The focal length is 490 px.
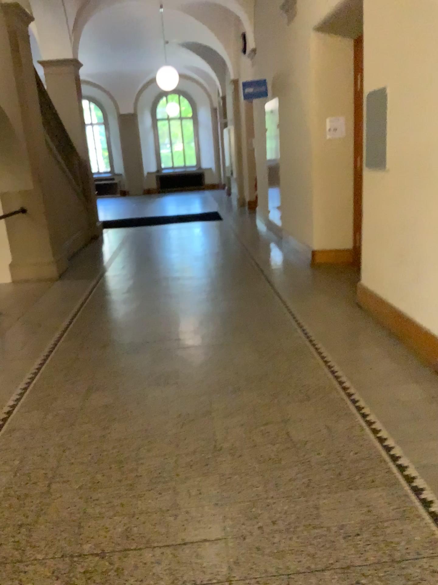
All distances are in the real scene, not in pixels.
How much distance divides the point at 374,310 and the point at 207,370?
1619 mm

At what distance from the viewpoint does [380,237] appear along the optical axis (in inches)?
156

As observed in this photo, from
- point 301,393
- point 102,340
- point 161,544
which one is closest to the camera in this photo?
point 161,544

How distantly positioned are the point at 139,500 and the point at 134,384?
46.6 inches

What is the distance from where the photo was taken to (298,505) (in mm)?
2070

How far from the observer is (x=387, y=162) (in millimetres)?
3682

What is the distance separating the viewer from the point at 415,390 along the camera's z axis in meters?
2.95

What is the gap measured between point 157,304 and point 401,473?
3.14m

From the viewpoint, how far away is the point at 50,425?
9.32 ft

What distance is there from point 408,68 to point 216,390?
2449 millimetres

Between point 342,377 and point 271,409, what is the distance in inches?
23.6

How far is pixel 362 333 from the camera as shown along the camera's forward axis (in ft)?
12.7

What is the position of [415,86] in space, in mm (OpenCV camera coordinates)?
(1269, -1280, 3158)

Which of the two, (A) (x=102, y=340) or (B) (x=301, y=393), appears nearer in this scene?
(B) (x=301, y=393)

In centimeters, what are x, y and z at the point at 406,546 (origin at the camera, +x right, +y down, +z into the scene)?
(70, 96, 182)

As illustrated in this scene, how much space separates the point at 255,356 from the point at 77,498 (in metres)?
1.72

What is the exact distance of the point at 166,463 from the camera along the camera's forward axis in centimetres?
240

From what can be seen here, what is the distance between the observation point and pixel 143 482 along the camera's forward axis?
2.28m

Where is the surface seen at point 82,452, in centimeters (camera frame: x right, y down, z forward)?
(-70, 86, 255)

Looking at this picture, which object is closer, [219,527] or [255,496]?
[219,527]

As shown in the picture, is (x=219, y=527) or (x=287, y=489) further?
(x=287, y=489)

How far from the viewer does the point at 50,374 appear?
3.52 m

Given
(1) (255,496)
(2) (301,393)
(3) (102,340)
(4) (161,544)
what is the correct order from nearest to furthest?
1. (4) (161,544)
2. (1) (255,496)
3. (2) (301,393)
4. (3) (102,340)
